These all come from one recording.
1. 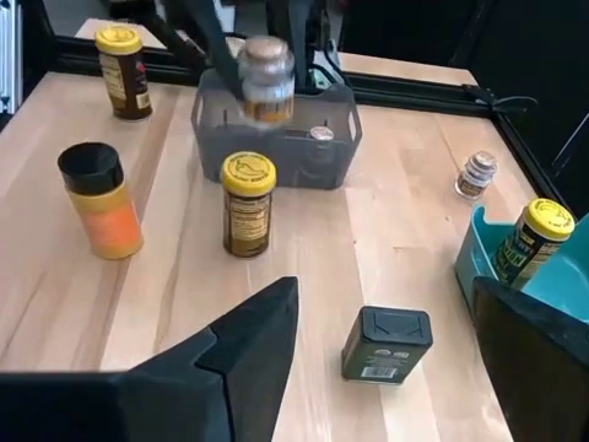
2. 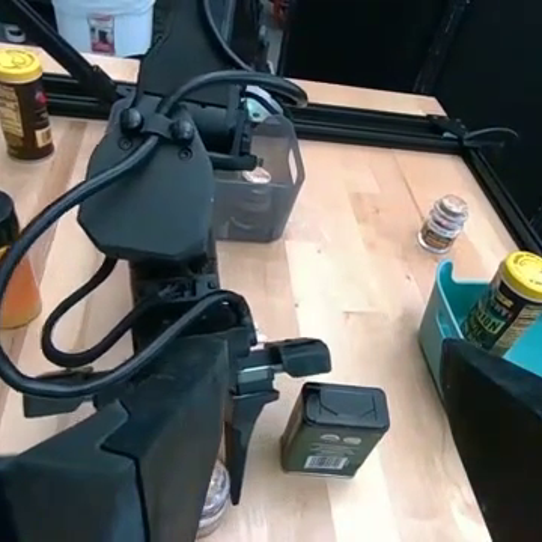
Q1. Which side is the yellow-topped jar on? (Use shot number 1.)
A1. right

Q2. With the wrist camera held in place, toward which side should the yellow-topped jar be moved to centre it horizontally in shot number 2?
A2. left

